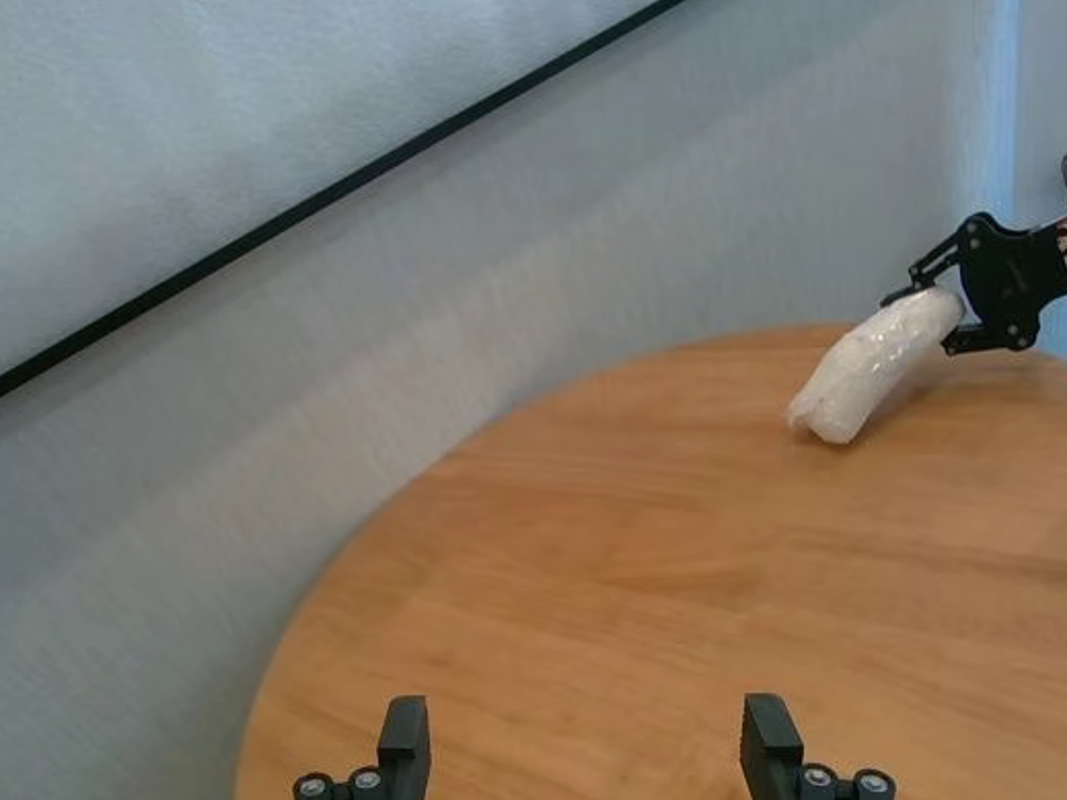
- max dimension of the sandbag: 4.9 in
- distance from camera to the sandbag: 20.2 in
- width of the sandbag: 1.8 in
